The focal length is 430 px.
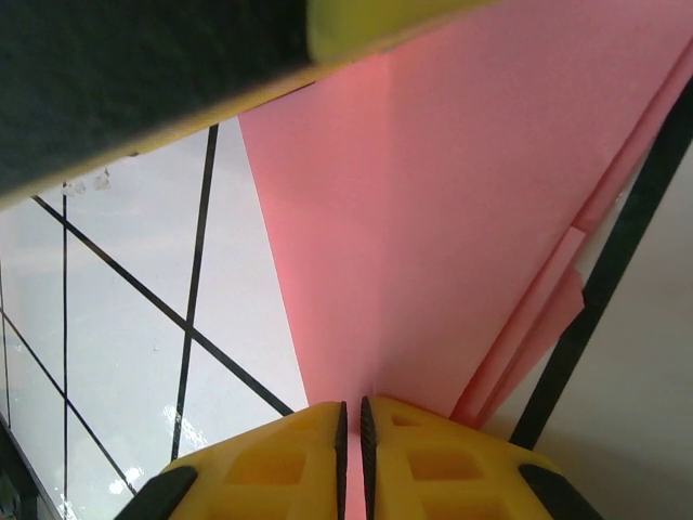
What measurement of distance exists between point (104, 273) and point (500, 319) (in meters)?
0.160

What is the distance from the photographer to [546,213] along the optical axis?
0.066 meters

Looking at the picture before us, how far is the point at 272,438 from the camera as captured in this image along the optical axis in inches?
2.83

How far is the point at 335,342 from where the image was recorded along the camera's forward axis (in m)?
0.097

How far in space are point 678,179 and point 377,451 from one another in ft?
0.192

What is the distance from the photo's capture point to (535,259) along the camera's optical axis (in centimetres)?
6.9

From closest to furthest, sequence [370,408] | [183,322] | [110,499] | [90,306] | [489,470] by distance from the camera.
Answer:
1. [489,470]
2. [370,408]
3. [183,322]
4. [90,306]
5. [110,499]

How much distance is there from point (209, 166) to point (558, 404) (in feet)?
0.336

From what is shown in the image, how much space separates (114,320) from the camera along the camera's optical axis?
0.174 metres

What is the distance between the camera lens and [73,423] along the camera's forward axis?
0.225 m

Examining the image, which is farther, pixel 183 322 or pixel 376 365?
pixel 183 322

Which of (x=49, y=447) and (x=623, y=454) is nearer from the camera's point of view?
(x=623, y=454)

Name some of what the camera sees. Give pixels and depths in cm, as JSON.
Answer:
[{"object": "paper", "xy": [455, 217], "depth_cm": 7.5}]

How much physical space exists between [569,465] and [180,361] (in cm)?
12.1

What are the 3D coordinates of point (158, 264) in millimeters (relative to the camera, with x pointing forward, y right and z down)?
(145, -64, 0)

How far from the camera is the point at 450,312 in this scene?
78 millimetres

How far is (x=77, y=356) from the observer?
0.207m

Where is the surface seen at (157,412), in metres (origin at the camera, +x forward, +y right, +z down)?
(0.162, -0.072, 0.056)
